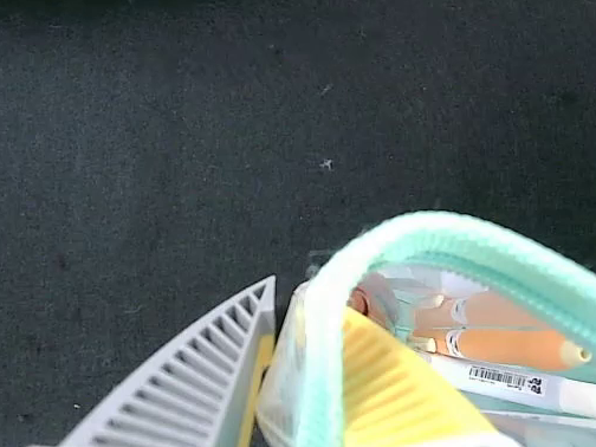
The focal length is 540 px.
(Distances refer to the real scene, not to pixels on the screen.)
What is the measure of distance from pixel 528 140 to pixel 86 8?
0.495 feet

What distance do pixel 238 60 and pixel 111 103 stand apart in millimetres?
44

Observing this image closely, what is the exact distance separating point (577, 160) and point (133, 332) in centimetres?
16.3

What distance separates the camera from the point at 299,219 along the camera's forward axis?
0.183 meters

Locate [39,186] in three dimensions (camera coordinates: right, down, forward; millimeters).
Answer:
(-87, -13, 184)

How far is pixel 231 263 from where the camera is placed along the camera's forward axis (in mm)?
186

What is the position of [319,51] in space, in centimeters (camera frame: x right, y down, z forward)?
(0.7, -5.6, 17.4)

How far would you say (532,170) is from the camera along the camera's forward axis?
0.589ft

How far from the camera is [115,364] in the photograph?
0.192 m

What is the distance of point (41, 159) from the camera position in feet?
0.598

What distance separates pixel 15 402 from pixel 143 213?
0.273 feet

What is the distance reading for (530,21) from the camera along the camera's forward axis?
17.2 cm

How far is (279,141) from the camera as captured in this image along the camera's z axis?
0.586 ft

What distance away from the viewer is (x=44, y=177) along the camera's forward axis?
0.183 metres

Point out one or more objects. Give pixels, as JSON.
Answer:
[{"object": "white pen", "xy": [530, 386]}, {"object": "orange pen", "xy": [506, 345]}]
